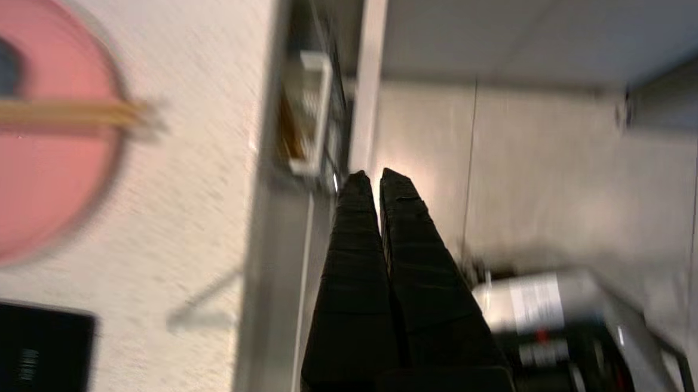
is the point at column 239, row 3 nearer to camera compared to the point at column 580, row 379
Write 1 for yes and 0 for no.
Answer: 1
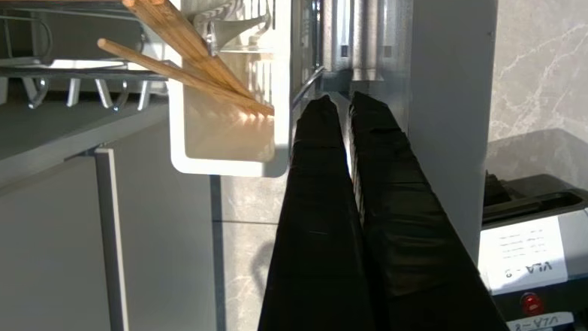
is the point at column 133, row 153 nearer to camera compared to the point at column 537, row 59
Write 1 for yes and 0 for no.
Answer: 1
